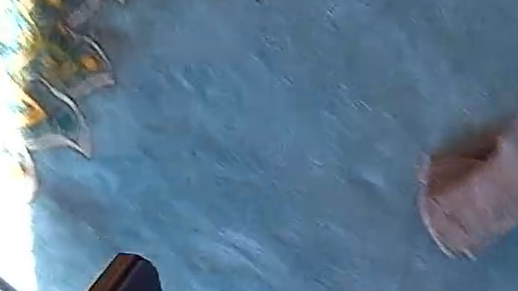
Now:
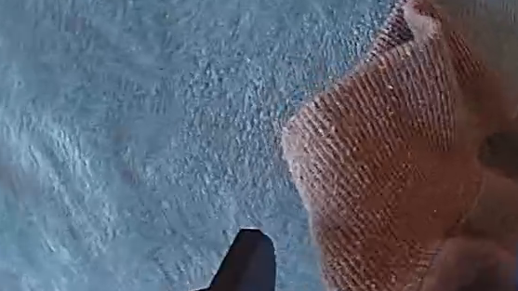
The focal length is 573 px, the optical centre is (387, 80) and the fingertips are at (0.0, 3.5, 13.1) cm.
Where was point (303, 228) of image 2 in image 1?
[391, 224]
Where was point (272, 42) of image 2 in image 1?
[313, 139]
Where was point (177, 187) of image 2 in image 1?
[306, 234]
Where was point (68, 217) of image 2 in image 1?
[261, 278]
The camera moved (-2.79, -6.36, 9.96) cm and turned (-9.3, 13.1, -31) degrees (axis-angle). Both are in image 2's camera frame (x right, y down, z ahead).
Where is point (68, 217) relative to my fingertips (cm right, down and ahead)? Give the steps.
Same point in image 1: (261, 278)
Lens distortion: too large to triangulate
Depth by eye ≈ 18.8 cm
Right of the camera ≈ -12.1 cm
Down from the camera ≈ 5.2 cm
From the fingertips = (right, down, depth) - fingertips = (-12.1, 5.2, 18.8) - (0.0, 3.5, 13.1) = (-12.1, 1.7, 5.7) cm
Is that point where the fingertips would close? no
